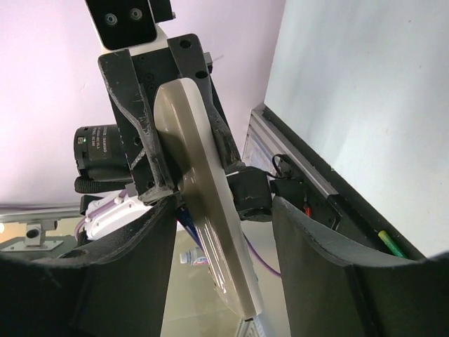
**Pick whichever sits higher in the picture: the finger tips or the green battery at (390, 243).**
the finger tips

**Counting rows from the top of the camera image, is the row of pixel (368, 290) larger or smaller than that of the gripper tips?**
larger

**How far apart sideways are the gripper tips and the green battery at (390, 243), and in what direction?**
right 20.9 cm

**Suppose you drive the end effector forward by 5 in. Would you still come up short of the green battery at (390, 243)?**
no

